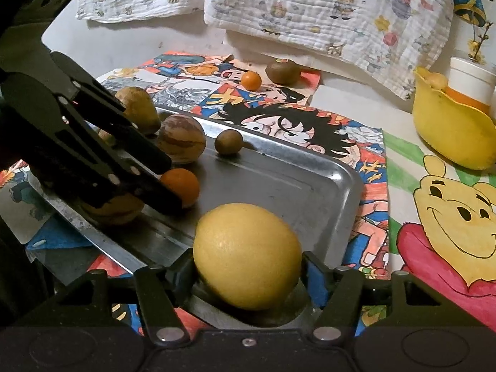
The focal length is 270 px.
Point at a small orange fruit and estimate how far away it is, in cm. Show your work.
Position in the image: (179, 180)
Endpoints: (170, 169), (196, 199)
Apparent span = sqrt((196 - 170)^2 + (199 - 169)^2) = 40 px
Real span: about 3.1 cm
Distance from the camera = focal length * real span / apparent span = 270 * 3.1 / 40 = 20.9 cm
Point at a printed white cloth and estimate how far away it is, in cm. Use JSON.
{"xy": [376, 8], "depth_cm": 34.1}
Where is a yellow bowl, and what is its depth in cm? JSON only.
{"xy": [455, 129], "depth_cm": 27.3}
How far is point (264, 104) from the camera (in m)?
0.39
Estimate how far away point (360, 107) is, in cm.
43.1
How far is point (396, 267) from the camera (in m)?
0.18
